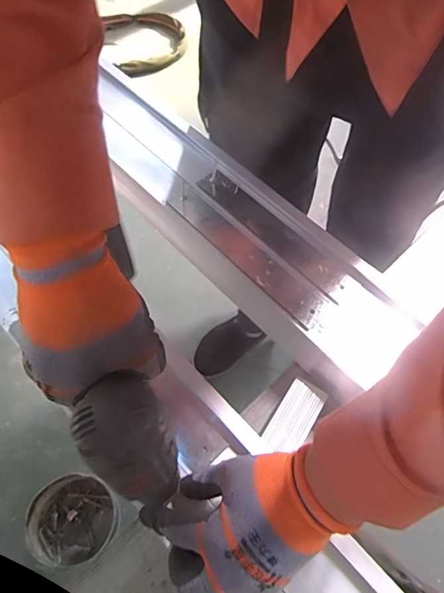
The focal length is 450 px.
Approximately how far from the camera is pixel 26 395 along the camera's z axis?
1056 mm

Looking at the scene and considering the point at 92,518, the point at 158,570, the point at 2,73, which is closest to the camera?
the point at 2,73

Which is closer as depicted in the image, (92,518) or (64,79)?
(64,79)

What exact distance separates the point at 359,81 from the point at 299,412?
1.538 ft

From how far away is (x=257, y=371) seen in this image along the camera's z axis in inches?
43.54

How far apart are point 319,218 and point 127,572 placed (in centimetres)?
69.1

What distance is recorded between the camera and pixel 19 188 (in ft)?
0.763

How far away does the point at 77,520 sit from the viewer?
0.900 metres

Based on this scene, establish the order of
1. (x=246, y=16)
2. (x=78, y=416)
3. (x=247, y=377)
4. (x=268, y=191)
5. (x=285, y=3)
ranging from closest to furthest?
(x=78, y=416) → (x=285, y=3) → (x=246, y=16) → (x=268, y=191) → (x=247, y=377)

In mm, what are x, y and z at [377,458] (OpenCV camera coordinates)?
(92, 95, 265)

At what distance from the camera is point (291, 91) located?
640 mm

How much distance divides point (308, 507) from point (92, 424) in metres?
0.170

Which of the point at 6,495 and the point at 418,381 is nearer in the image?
the point at 418,381

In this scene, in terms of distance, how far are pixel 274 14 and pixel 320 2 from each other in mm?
100

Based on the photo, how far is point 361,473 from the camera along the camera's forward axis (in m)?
0.279

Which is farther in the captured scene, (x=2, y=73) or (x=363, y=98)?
(x=363, y=98)

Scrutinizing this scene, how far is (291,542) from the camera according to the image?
32.6 centimetres

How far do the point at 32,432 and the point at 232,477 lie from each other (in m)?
0.809

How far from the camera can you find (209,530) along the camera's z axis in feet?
1.082

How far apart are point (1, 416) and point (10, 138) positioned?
96.0 cm

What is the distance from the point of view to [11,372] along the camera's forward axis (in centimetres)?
107.7

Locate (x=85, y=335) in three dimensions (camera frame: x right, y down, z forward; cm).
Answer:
(-8.6, 2.4, 28.1)

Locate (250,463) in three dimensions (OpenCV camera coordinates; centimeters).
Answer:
(2.3, 13.1, 35.3)
